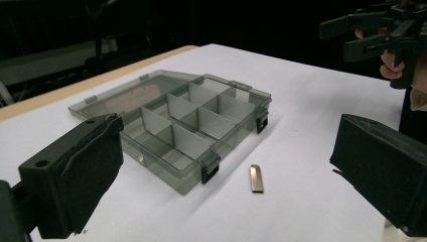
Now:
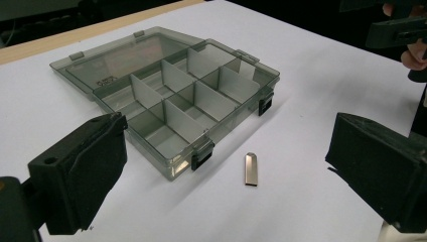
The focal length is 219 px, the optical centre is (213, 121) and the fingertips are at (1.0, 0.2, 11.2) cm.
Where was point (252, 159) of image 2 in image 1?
[256, 169]
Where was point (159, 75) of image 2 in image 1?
[165, 108]
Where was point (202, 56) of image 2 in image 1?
[202, 88]
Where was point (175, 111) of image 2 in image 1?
[183, 133]
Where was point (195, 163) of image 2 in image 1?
[205, 176]
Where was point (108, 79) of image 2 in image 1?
[120, 114]
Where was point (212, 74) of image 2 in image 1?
[212, 101]
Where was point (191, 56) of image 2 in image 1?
[192, 89]
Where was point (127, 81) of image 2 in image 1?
[138, 113]
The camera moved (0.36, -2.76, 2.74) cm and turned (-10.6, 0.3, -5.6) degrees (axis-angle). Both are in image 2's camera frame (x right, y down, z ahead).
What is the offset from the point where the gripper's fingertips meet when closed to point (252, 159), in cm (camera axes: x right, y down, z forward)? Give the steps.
Match in image 1: (256, 169)
Lens distortion: small
Corrected for the turn = (256, 169) rotated by (10.6, -0.3, 5.6) degrees = (251, 132)
Shift in y = 132 - 159 = -27 px
Pixels from centre = 132 - 121 = 11 px
Depth = (focal length * move down - pixels from centre * move ahead) / shift = (219 * (-2.76) - 11 * 2.74) / (-27) = (-604.44 - 30.14) / (-27) = -634.58 / (-27) = 23.5 cm
Right of the camera = (x - centre x) * depth / focal length = (252 - 213) * 23.5 / 219 = 4.2 cm
Down from the camera = (y - centre y) * depth / focal length = (159 - 121) * 23.5 / 219 = 4.1 cm
Offset = (right, down, depth) - fingertips = (4.2, 4.1, 23.5) - (1.0, 0.2, 11.2) = (3.2, 3.9, 12.3) cm
Would the fingertips close on that exact spot? no
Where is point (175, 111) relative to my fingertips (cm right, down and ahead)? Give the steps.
Match in image 1: (183, 133)
Lens distortion: small
Corrected for the turn = (183, 133) rotated by (10.6, -0.3, 5.6) degrees = (183, 89)
Shift in y = 89 - 111 = -22 px
Pixels from centre = 89 - 121 = -32 px
Depth = (focal length * move down - pixels from centre * move ahead) / shift = (219 * (-2.76) - (-32) * 2.74) / (-22) = (-604.44 - (-87.68)) / (-22) = -516.76 / (-22) = 23.5 cm
Right of the camera = (x - centre x) * depth / focal length = (175 - 213) * 23.5 / 219 = -4.1 cm
Down from the camera = (y - centre y) * depth / focal length = (111 - 121) * 23.5 / 219 = -1.1 cm
Offset = (right, down, depth) - fingertips = (-4.1, -1.1, 23.5) - (1.0, 0.2, 11.2) = (-5.1, -1.3, 12.3) cm
Would the fingertips close on that exact spot? no
